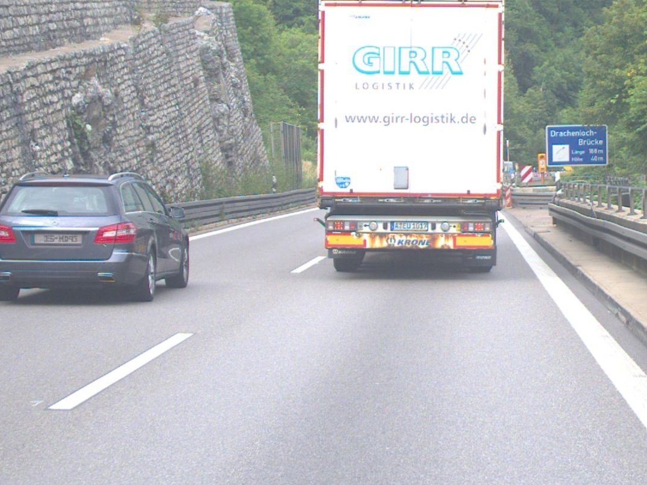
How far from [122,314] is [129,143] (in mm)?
24769

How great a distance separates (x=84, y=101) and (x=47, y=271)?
2019cm

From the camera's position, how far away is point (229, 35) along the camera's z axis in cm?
7378

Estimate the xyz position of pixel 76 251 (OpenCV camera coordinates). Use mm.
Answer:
(-2595, 93, 21817)

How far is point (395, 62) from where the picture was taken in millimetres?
27383

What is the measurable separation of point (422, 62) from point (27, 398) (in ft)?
47.5

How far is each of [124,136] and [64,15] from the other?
293cm

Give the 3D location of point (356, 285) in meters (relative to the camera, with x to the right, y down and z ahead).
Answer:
(0.43, 0.55, 26.55)

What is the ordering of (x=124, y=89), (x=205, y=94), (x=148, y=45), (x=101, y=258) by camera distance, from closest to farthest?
(x=101, y=258) < (x=124, y=89) < (x=148, y=45) < (x=205, y=94)

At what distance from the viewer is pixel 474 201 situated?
2746 cm

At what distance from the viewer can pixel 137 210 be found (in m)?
22.5

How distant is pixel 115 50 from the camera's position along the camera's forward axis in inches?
1845

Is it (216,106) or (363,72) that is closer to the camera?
(363,72)

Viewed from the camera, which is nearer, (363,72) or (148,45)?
(363,72)

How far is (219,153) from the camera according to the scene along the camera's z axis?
209ft

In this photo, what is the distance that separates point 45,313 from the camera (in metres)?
21.6

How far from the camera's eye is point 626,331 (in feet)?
62.6

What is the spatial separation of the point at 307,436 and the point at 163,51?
43.1m

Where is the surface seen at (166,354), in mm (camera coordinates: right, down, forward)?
(-1271, 906, 16777)

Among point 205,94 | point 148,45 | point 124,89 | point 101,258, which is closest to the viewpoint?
point 101,258

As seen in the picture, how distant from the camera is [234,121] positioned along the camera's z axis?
70.9 metres

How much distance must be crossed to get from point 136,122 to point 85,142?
6731 millimetres

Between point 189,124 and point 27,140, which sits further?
point 189,124
